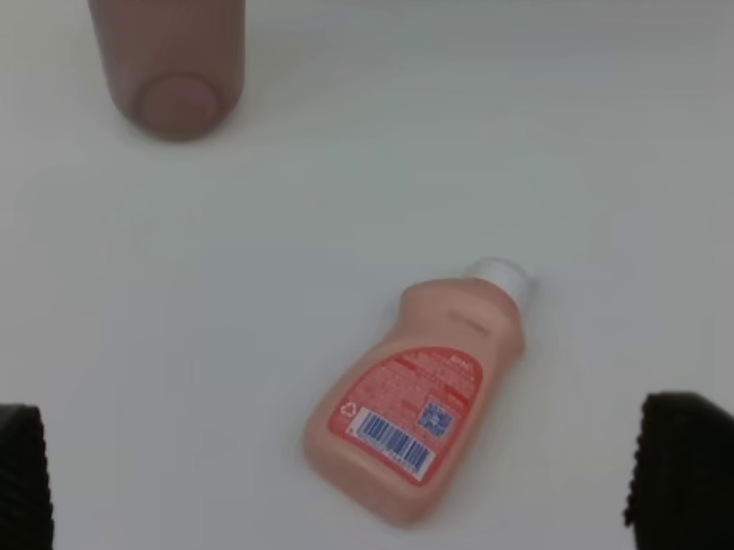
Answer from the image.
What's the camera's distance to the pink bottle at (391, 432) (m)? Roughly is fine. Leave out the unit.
0.35

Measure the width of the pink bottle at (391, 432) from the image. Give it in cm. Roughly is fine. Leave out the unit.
5

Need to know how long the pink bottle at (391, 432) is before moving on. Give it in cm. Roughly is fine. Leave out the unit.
12

